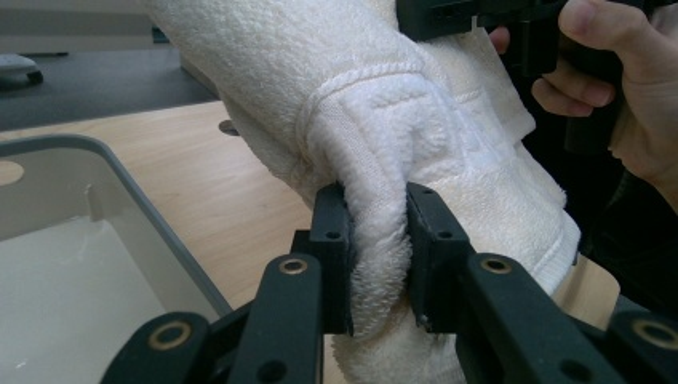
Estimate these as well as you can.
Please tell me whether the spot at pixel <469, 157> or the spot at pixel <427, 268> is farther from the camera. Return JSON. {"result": "spot at pixel <469, 157>"}
